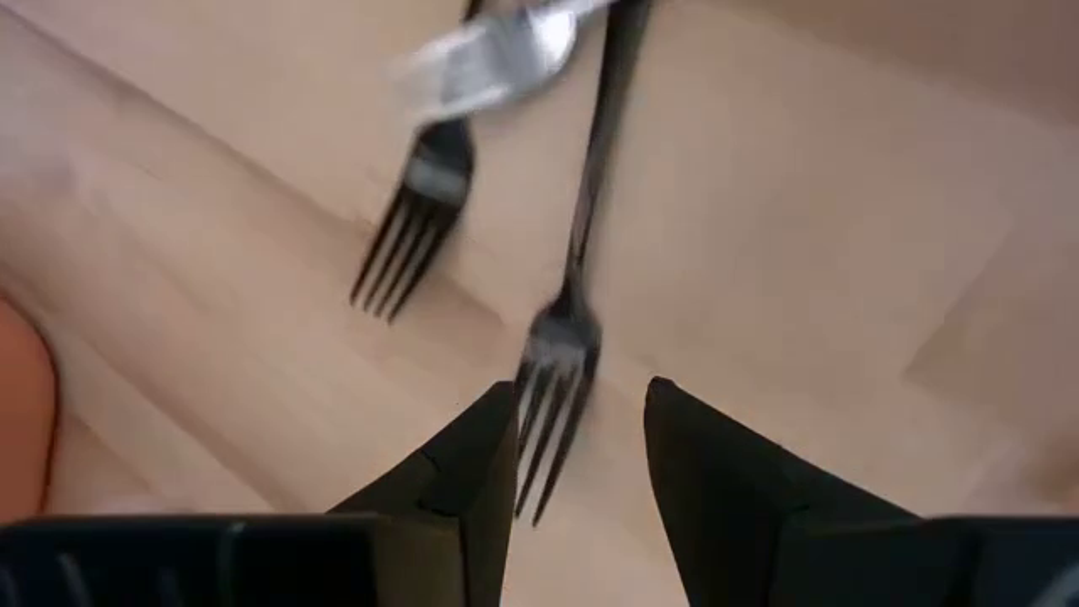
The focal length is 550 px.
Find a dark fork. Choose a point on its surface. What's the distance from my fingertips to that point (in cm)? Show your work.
Where the fingertips would meet: at (588, 400), depth ≈ 10.9 cm
Dark fork: at (435, 179), depth ≈ 18.6 cm
Ahead = object depth − fingertip depth = 18.6 − 10.9 = 7.7 cm
Right of the fingertips ≈ -4.4 cm
Down from the fingertips ≈ -6.2 cm
Distance = √(ahead² + right² + down²) = √(7.7² + (-4.4)² + (-6.2)²) = 10.8 cm
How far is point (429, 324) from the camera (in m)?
0.197
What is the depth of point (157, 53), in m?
0.232
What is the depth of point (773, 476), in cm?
6.8
